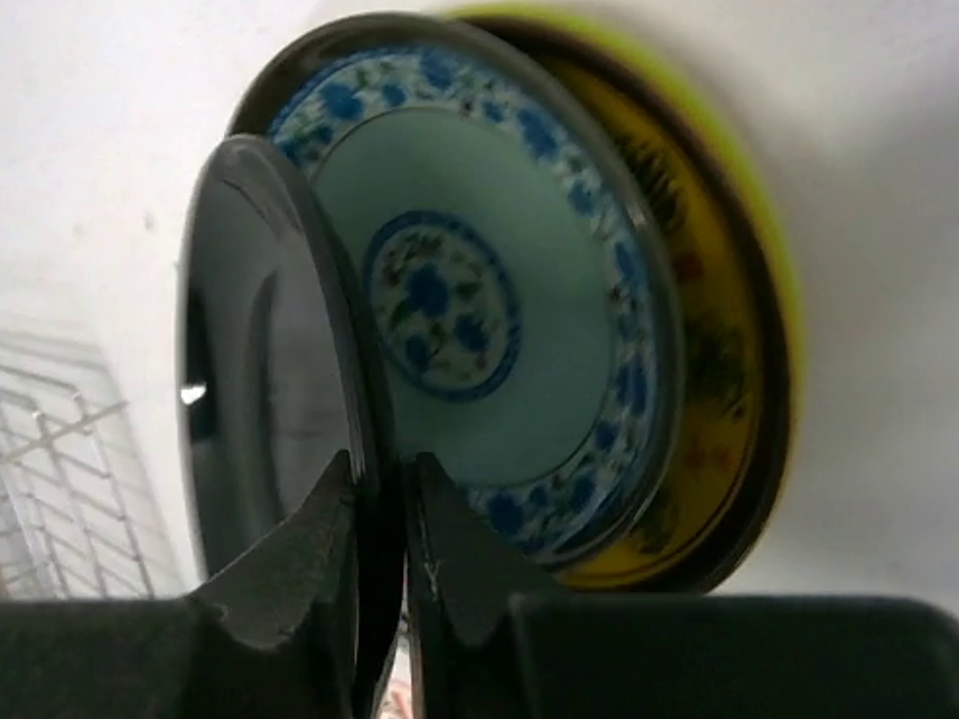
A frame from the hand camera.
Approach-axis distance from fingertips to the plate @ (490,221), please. The forward offset of the plate @ (490,221) from the gripper's fingertips along the approach axis is 63 mm.
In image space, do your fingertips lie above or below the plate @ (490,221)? The fingertips appear below the plate @ (490,221) in the picture.
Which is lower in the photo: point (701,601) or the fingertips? In the photo, point (701,601) appears lower than the fingertips.
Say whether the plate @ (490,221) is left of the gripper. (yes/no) No.
